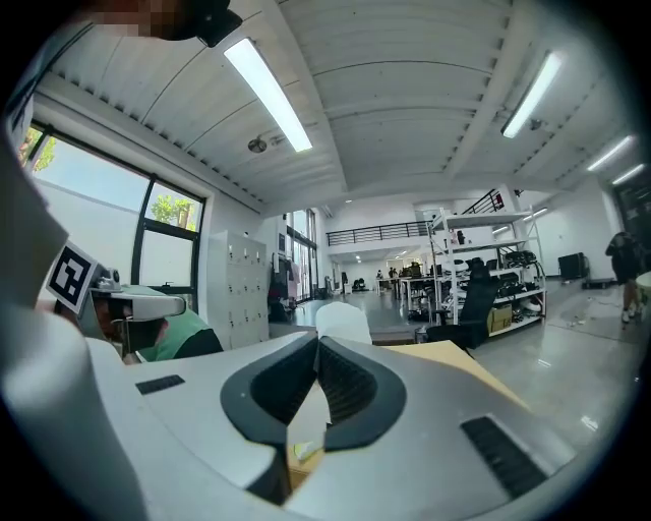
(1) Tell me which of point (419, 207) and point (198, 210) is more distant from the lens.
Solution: Point (419, 207)
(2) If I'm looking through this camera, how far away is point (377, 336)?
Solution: Around 2.18 m
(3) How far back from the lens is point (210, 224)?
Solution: Around 1.93 m
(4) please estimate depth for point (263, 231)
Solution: Around 3.17 m
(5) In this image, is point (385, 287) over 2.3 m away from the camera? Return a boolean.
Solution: True
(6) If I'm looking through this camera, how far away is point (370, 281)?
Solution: Around 5.03 m
